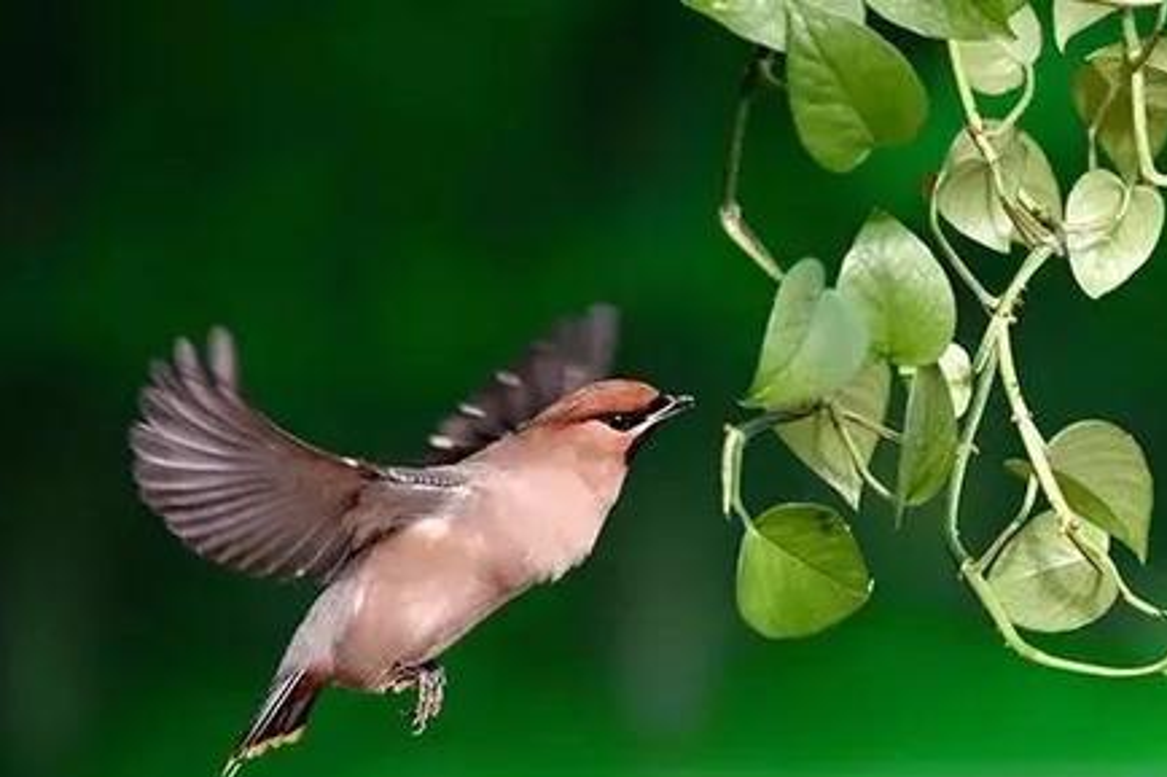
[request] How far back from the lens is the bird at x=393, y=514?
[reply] 984 mm
